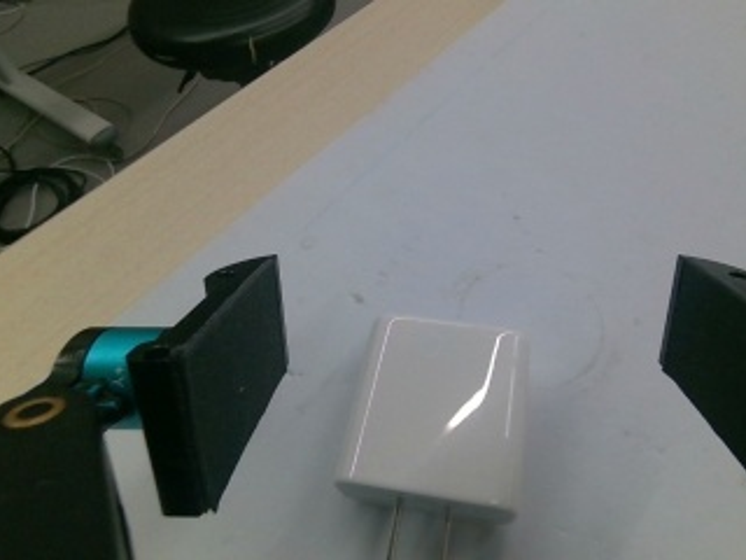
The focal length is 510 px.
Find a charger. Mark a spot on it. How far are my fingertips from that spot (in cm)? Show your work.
Where the fingertips would meet: at (472, 313), depth: about 11.4 cm
Charger: at (437, 414), depth: about 13.1 cm
Forward = object depth - fingertip depth = 13.1 - 11.4 = 1.7 cm
Right of the fingertips: about -0.8 cm
Down from the fingertips: about 2.7 cm
Straight-line distance = sqrt(forward^2 + right^2 + down^2) = sqrt(1.7^2 + (-0.8)^2 + 2.7^2) = 3.3 cm
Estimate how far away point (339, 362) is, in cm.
16.9
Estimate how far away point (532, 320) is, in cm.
17.6
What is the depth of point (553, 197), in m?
0.207
